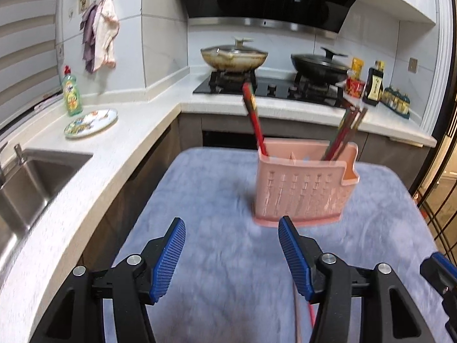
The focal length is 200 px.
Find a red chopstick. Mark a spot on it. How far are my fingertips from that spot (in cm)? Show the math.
Where the fingertips would meet: at (230, 219), depth: about 13.1 cm
Red chopstick: at (249, 97), depth: about 27.6 cm
Ahead = object depth - fingertip depth = 27.6 - 13.1 = 14.5 cm
Right of the fingertips: about 2.7 cm
Down from the fingertips: about -13.5 cm
Straight-line distance = sqrt(ahead^2 + right^2 + down^2) = sqrt(14.5^2 + 2.7^2 + (-13.5)^2) = 20.0 cm
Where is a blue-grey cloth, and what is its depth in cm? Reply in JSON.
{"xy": [223, 320], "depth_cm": 21.9}
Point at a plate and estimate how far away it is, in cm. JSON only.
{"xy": [89, 124], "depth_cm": 54.1}
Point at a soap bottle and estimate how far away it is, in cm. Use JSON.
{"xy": [71, 93], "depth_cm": 59.4}
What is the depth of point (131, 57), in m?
0.615
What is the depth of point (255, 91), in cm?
84.4
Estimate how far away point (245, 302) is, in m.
0.241
